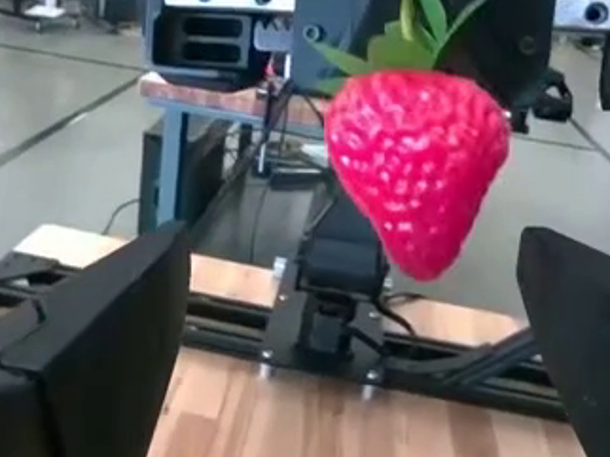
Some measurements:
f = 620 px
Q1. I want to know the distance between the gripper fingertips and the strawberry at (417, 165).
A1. 23 mm

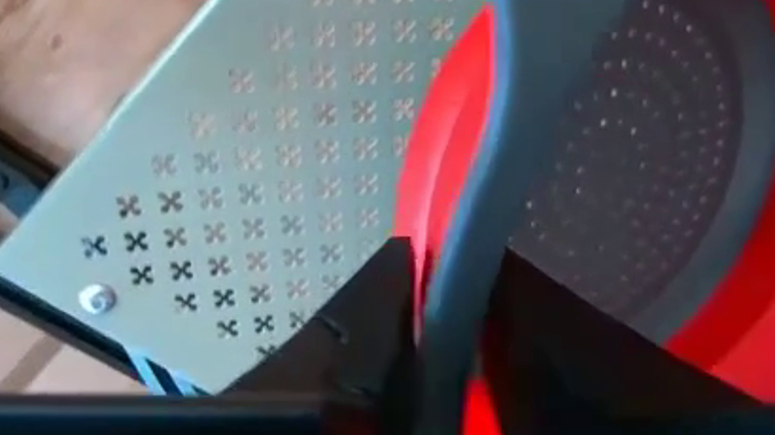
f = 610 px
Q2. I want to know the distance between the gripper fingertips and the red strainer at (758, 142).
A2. 119 mm

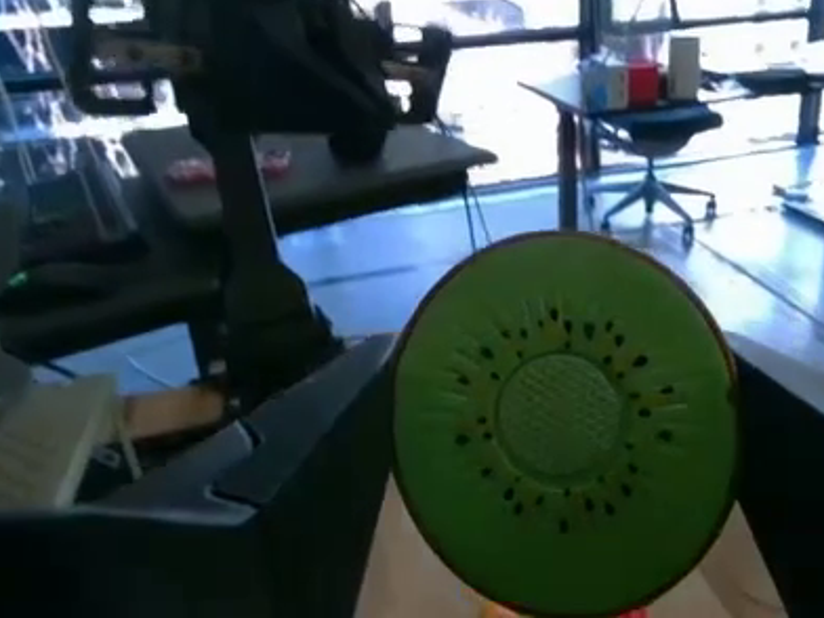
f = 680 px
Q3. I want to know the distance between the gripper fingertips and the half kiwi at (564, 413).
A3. 20 mm

